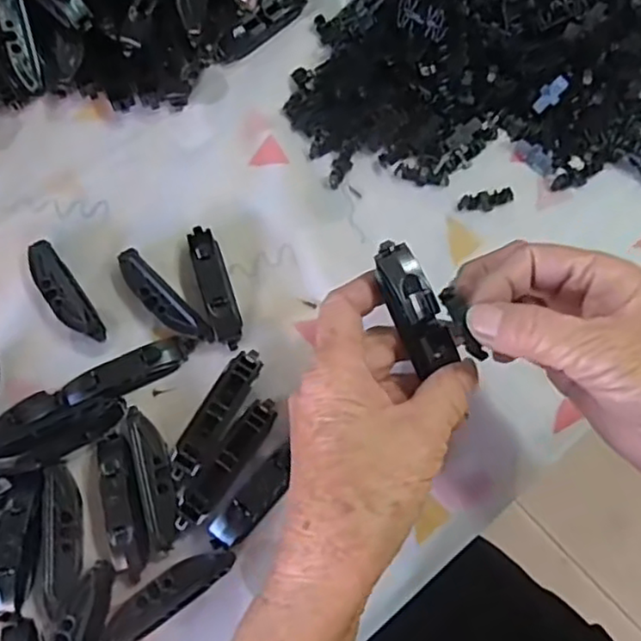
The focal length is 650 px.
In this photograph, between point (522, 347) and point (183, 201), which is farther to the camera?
point (183, 201)

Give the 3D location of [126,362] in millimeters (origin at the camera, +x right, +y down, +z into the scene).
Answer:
(-116, 25, 389)

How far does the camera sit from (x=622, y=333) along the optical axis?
258 mm

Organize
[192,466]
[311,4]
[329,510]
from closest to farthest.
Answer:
[329,510] < [192,466] < [311,4]

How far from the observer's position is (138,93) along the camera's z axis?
45.5cm

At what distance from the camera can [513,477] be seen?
14.78 inches

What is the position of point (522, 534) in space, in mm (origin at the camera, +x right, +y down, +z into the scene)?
(283, 300, 920)

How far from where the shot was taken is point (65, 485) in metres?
0.371

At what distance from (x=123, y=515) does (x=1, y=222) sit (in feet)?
0.700

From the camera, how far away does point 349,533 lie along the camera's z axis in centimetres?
24.5

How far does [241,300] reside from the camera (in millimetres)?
417

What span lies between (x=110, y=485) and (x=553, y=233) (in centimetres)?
31.4

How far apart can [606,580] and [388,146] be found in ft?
2.424

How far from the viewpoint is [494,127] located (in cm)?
44.4

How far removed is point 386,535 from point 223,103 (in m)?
0.327

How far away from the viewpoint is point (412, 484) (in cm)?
25.9

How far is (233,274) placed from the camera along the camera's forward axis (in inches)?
16.65

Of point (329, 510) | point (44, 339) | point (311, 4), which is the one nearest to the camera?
point (329, 510)

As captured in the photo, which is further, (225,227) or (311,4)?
(311,4)

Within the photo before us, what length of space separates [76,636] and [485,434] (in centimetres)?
24.8

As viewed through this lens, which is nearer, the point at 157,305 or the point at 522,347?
the point at 522,347

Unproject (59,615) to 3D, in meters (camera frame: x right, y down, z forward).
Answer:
(-0.139, 0.157, 0.348)

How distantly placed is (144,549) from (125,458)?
0.167 feet
